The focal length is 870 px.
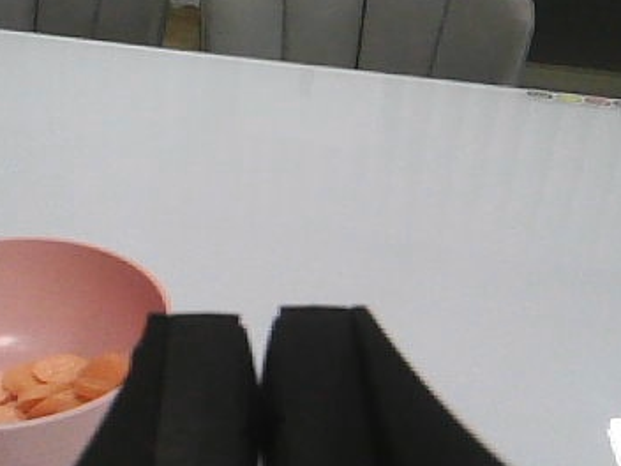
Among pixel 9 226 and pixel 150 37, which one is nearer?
pixel 9 226

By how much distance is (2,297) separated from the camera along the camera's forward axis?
40.6 cm

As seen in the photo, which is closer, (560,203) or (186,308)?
(186,308)

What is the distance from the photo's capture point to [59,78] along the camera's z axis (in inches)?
30.89

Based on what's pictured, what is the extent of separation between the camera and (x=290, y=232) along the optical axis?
0.571m

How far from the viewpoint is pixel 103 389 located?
364mm

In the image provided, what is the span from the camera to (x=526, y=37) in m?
1.202

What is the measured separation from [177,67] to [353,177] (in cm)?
27.7

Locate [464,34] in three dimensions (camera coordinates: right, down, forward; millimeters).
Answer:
(223, -287, 1256)

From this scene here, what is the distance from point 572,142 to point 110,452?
73.4cm

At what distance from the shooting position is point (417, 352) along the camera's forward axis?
470mm

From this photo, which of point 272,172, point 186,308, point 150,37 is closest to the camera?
point 186,308

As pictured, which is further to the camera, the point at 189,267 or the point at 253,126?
the point at 253,126

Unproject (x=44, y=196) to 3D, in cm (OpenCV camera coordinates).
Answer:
(-17.9, -2.4, 57.4)

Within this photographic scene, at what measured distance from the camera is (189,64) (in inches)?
33.90

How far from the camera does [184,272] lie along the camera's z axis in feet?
1.681

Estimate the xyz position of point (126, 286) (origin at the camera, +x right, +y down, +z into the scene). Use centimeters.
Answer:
(-8.6, 2.5, 40.3)

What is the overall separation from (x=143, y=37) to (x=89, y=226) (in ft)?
2.623

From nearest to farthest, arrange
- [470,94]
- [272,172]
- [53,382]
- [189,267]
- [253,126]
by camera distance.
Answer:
[53,382], [189,267], [272,172], [253,126], [470,94]

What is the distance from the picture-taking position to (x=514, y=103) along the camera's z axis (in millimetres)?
854

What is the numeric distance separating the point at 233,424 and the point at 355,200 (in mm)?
528

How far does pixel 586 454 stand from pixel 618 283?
0.173 m

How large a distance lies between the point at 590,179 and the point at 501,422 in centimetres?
33.2
